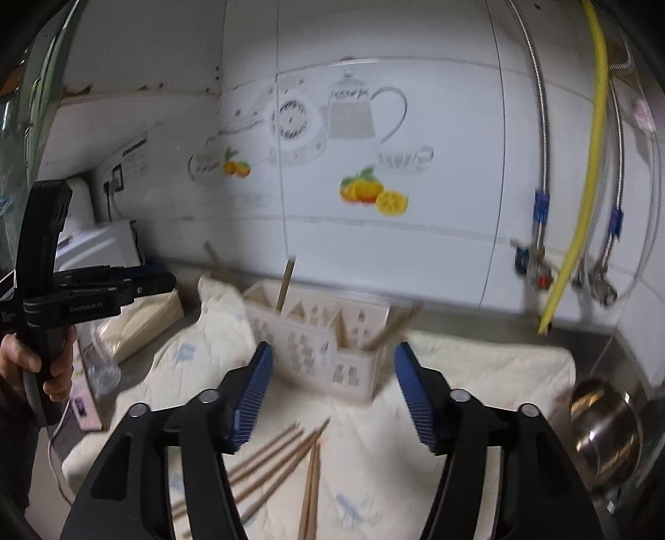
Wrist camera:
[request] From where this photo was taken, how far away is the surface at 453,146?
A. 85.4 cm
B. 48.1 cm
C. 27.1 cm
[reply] C
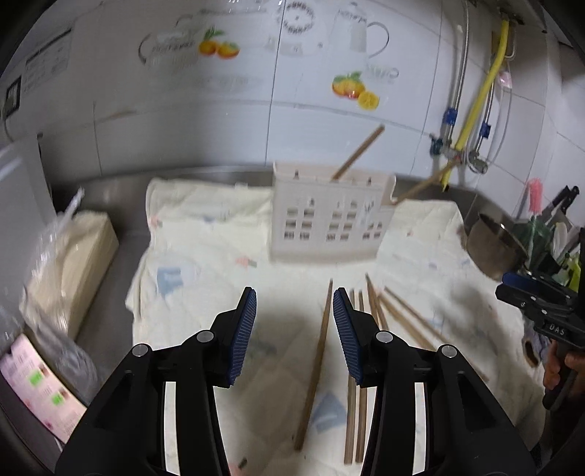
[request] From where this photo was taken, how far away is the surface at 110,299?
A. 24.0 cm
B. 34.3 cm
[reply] A
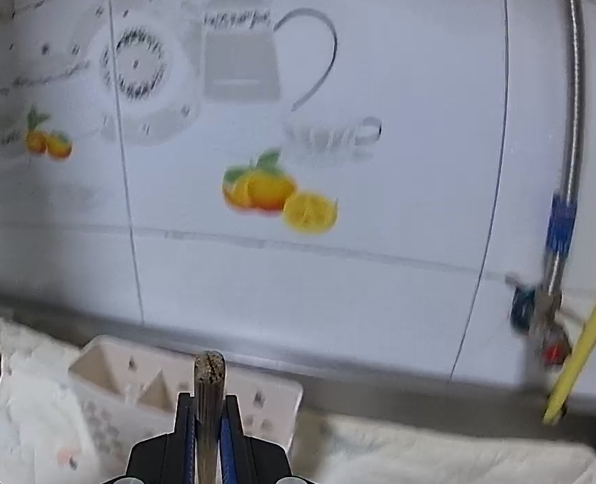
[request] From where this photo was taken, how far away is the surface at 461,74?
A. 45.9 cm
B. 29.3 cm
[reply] B
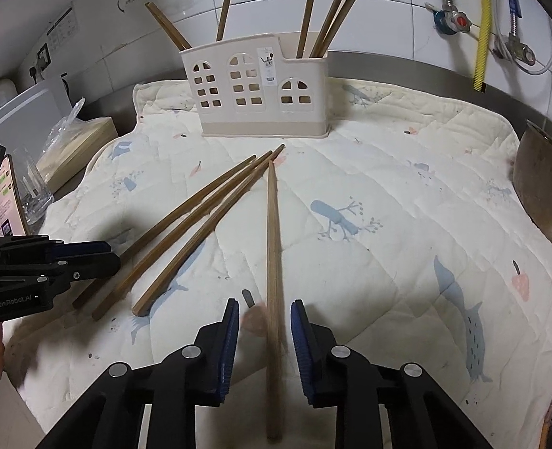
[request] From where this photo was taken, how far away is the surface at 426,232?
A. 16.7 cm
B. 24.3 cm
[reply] A
